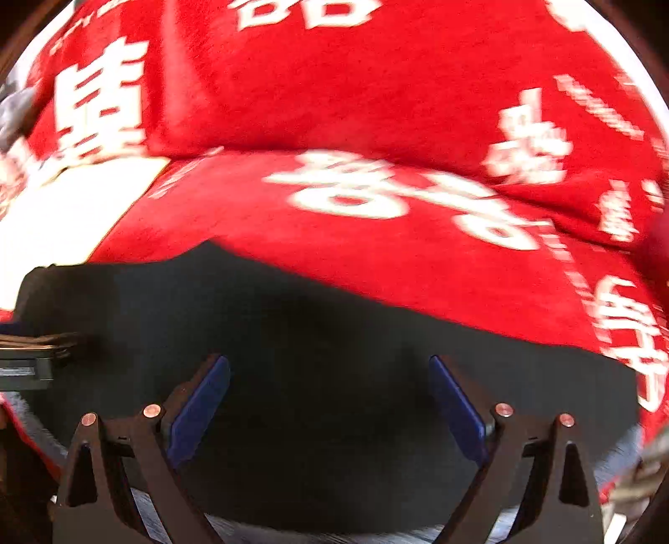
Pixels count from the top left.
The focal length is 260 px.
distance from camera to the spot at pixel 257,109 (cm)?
about 30 centimetres
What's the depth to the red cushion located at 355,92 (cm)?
about 27 centimetres
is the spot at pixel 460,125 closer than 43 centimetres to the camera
yes
